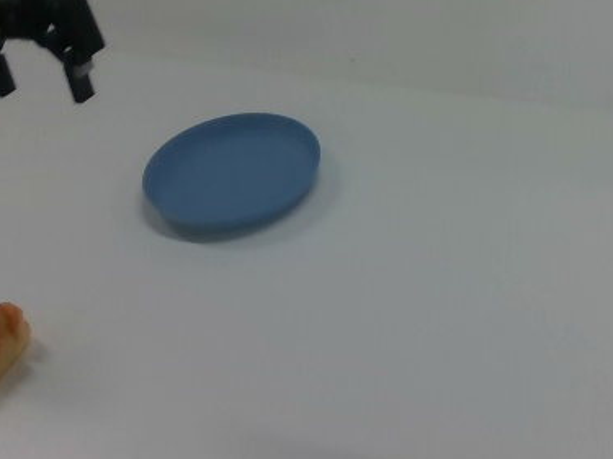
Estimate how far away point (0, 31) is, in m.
0.870
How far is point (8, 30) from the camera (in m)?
0.865
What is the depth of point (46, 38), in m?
0.847
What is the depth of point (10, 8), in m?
0.847
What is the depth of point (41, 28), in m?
0.856
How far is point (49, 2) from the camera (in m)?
0.837
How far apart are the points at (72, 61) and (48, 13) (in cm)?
4.7
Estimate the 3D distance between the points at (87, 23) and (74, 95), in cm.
6.8
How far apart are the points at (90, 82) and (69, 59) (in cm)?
3.3
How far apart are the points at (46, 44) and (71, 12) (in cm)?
4.1
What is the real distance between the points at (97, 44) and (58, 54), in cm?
3.4
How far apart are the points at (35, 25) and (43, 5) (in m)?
0.022
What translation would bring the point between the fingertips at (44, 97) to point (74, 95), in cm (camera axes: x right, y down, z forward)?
3.7, 0.0, -3.3
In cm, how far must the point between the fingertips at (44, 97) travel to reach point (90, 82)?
5.8
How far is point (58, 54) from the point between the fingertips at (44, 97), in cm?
6.8
